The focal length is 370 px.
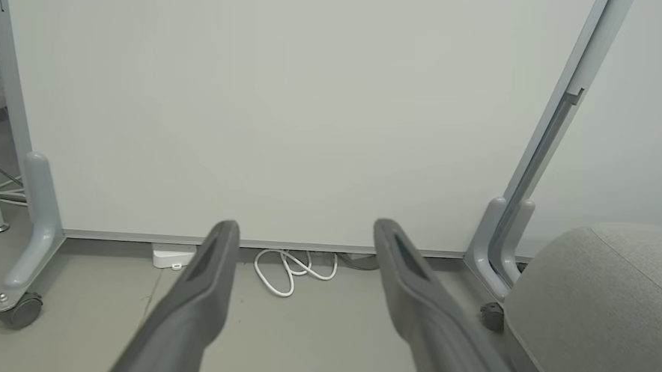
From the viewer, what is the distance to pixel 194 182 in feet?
2.366

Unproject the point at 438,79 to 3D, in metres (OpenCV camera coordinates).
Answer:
(0.201, -0.199, 0.701)

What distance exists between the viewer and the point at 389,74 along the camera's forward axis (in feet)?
2.235

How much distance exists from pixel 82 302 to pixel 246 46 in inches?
22.40

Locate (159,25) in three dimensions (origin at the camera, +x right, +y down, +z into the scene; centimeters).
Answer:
(-27.3, -25.8, 58.1)

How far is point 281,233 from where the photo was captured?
813 millimetres

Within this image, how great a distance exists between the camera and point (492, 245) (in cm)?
93.9

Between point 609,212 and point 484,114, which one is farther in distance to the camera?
point 609,212

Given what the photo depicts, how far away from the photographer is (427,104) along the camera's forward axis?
72.1 centimetres

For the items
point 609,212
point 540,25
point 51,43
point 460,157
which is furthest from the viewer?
point 609,212

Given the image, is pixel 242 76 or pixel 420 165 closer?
pixel 242 76

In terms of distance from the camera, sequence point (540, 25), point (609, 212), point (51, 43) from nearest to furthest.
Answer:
1. point (51, 43)
2. point (540, 25)
3. point (609, 212)

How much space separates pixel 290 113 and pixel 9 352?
2.055 feet

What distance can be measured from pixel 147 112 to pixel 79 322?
0.401 metres

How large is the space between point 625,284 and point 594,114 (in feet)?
1.450

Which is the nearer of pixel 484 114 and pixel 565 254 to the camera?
pixel 565 254

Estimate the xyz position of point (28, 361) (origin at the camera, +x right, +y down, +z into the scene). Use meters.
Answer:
(-0.489, 0.285, 0.544)

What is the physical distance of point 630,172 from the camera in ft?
2.883

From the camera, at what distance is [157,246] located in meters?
0.792

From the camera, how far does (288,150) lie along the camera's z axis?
28.35 inches

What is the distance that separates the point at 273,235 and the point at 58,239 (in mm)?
437

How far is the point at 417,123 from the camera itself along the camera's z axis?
0.738 metres

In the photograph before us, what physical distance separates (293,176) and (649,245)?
594 mm
